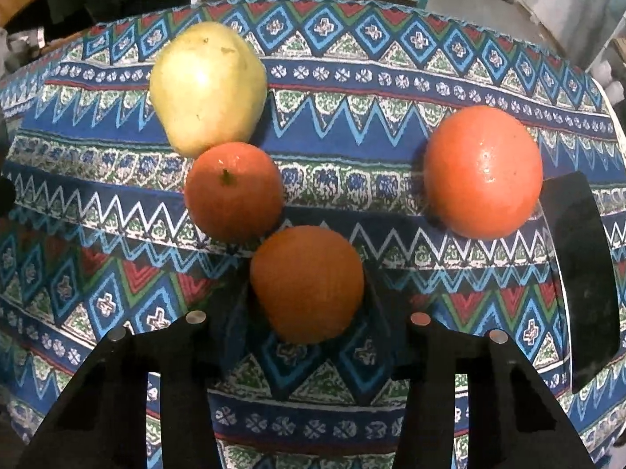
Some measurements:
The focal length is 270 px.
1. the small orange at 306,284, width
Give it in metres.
0.04 metres
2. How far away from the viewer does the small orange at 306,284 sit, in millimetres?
89 millimetres
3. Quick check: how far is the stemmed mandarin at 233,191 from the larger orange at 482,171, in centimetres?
10 centimetres
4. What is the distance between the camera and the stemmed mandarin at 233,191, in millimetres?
105 millimetres
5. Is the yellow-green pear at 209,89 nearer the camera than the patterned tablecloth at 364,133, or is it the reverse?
The yellow-green pear
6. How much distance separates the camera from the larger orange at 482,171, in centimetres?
10 centimetres
